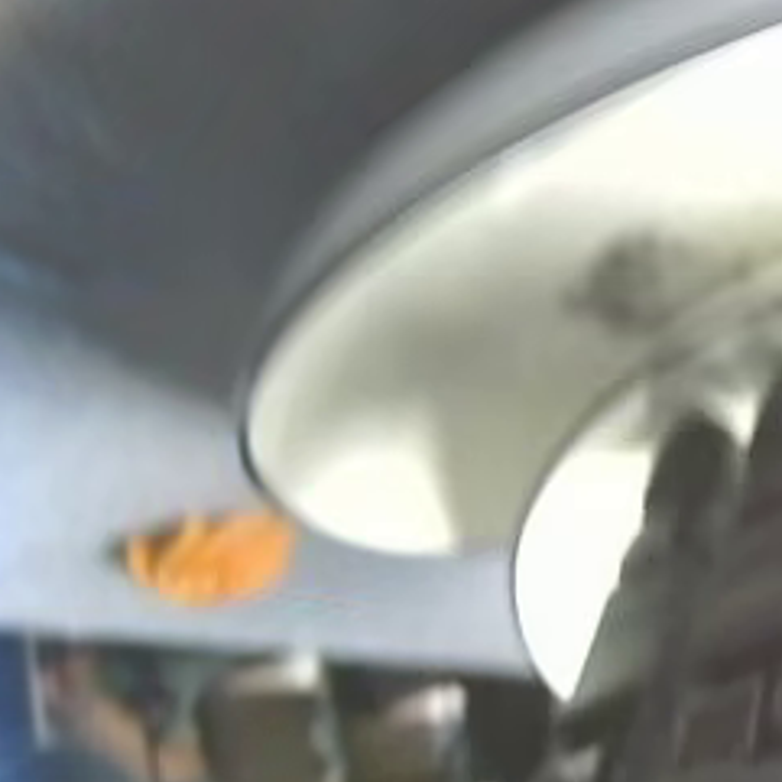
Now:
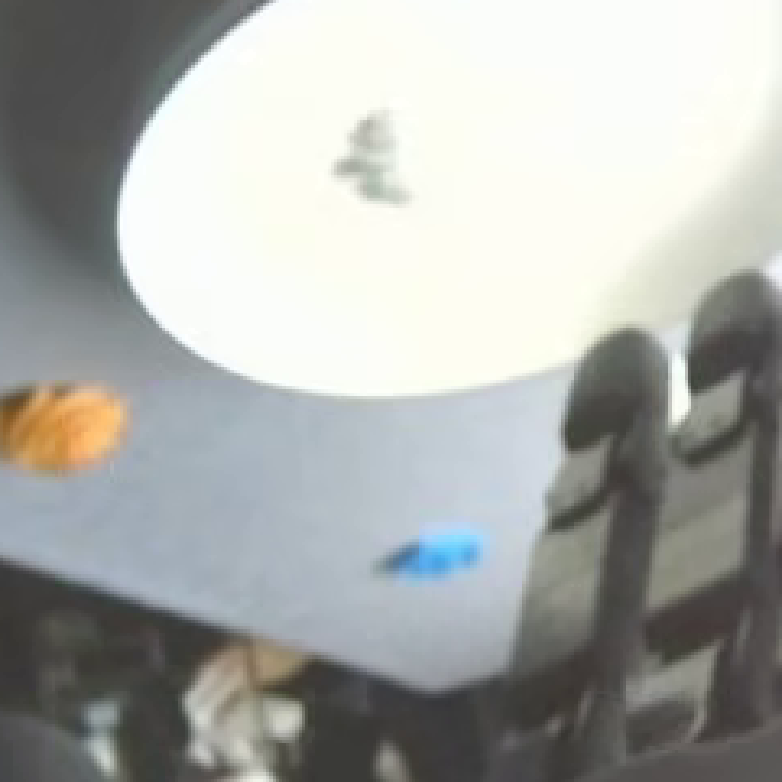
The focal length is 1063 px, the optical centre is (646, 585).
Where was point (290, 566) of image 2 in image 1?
[486, 621]
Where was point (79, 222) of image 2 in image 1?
[211, 379]
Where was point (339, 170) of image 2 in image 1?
[574, 304]
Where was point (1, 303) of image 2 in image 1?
[128, 456]
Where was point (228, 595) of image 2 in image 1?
[420, 644]
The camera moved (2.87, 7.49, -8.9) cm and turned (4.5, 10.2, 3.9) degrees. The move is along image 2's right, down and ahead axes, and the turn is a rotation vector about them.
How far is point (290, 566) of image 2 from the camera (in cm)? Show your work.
In image 1: (486, 621)
Lens distortion: small
Corrected for the turn = (486, 621) rotated by (-4.5, -10.2, -3.9) degrees = (289, 727)
Parallax in y = 727 - 566 = 161 px
Pixels from centre = 727 - 585 = 142 px
Depth = (focal length * move down - pixels from centre * move ahead) / parallax = (1063 * 7.49 - 142 * (-8.9)) / 161 = (7961.87 - (-1263.8)) / 161 = 9225.67 / 161 = 57.3 cm
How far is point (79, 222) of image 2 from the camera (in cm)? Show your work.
In image 1: (211, 379)
Lens distortion: small
Corrected for the turn = (211, 379) rotated by (-4.5, -10.2, -3.9) degrees = (-35, 488)
Parallax in y = 488 - 222 = 266 px
Pixels from centre = 488 - 585 = -97 px
Depth = (focal length * move down - pixels from centre * move ahead) / parallax = (1063 * 7.49 - (-97) * (-8.9)) / 266 = (7961.87 - 863.3) / 266 = 7098.57 / 266 = 26.7 cm
